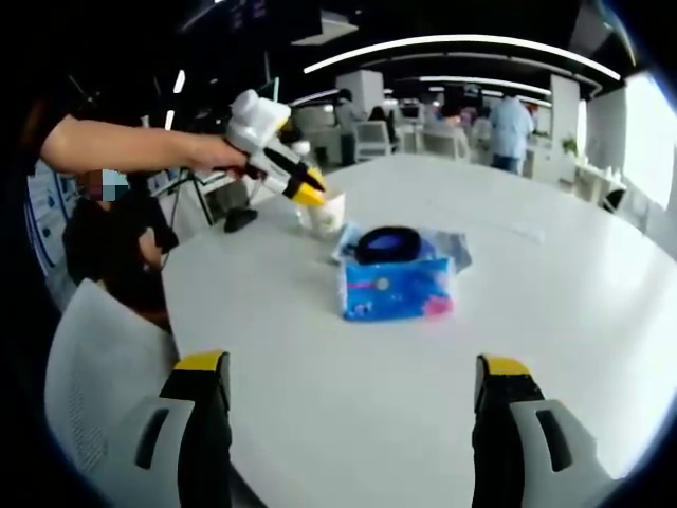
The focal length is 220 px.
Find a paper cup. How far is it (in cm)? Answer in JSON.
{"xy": [325, 216], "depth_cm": 37.5}
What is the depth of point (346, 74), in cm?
351.8
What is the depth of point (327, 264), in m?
0.356
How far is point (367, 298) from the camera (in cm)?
27.1
